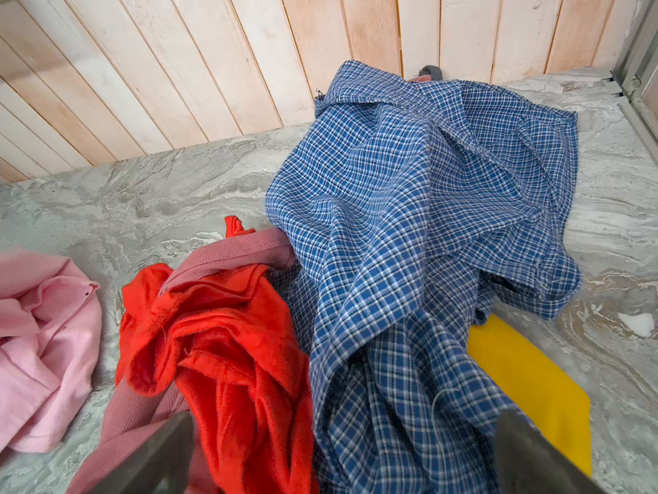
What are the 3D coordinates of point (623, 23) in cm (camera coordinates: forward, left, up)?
(35.5, -35.0, 24.8)

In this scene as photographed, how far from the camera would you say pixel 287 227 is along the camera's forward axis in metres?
0.24

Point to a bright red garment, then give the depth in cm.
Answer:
[228, 345], 17.9 cm

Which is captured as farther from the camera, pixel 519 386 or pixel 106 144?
pixel 106 144

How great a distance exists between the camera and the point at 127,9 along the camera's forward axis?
42.4cm

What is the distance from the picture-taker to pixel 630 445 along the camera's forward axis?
0.19 m

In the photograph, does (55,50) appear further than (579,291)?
Yes

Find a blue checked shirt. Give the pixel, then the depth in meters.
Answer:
(424, 210), 0.170 meters

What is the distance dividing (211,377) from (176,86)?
0.48m

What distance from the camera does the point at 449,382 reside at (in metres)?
0.13

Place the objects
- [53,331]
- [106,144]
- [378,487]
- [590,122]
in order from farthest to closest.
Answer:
[106,144], [53,331], [590,122], [378,487]

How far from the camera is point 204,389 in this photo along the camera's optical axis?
0.590ft

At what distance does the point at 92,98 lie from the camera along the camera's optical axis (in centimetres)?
53.2

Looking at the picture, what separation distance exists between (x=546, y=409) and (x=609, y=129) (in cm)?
30.5

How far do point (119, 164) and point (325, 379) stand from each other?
62.2cm

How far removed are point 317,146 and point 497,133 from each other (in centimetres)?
20.5

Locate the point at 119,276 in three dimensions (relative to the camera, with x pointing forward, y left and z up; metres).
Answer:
(0.424, 0.277, -0.038)

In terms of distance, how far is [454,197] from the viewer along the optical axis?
24.0 centimetres

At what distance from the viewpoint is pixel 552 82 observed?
377 mm
